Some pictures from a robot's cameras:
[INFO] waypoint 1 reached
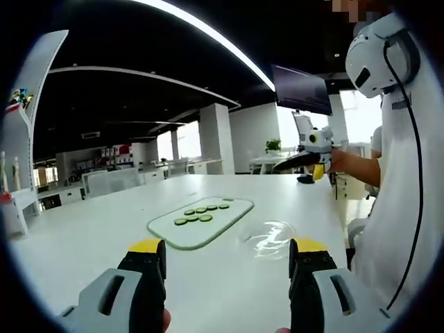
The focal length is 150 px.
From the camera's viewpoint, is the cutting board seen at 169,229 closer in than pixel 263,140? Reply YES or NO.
YES
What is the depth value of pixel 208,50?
6.9 ft
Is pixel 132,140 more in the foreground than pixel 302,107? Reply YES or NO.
NO
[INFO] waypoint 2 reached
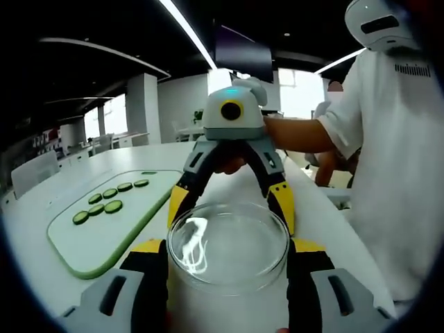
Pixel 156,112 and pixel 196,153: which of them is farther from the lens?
pixel 156,112
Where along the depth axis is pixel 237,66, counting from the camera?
2.4 ft
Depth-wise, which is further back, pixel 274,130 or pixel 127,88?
pixel 127,88
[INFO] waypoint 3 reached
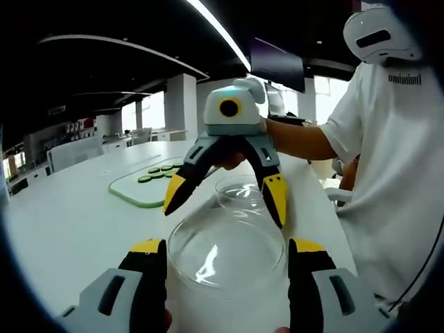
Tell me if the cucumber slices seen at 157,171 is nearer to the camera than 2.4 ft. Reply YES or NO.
YES
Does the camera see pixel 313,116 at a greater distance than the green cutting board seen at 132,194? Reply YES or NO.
YES
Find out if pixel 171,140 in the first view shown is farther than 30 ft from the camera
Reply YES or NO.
NO
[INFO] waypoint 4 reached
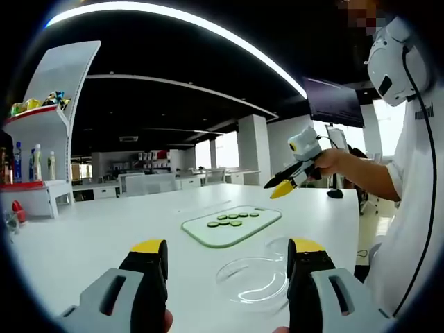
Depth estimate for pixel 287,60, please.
6.7 ft
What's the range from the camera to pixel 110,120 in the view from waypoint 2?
14.4 ft
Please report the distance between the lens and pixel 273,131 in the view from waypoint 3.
0.9 ft
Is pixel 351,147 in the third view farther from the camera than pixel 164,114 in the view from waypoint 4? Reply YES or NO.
NO
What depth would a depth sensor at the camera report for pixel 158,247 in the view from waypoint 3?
0.3 ft
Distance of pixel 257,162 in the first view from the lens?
7.9 ft
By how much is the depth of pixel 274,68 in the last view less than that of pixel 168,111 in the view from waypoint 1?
8.3 ft
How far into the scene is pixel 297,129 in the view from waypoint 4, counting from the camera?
15.6 ft
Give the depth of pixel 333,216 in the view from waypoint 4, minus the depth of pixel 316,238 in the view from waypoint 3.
0.7 ft
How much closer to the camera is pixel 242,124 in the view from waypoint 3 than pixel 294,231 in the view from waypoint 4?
0.4 ft
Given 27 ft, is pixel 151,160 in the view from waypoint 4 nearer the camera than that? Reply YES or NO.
YES
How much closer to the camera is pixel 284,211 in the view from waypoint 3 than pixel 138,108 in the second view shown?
11.2 ft
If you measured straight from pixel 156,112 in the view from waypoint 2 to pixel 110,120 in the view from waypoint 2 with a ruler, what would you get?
8.3 ft
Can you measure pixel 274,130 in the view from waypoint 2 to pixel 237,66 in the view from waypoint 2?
2.4 ft
